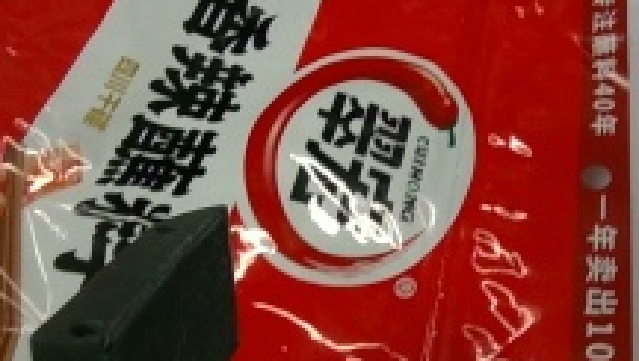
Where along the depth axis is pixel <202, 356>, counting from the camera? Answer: I'd say 8.7 centimetres.
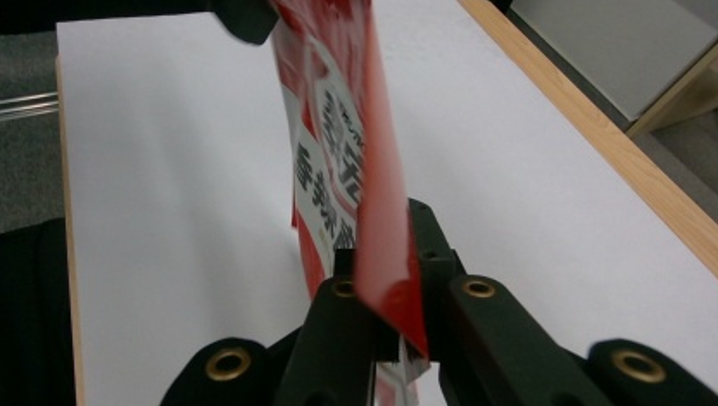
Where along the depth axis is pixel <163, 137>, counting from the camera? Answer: I'd say 33.8 centimetres.
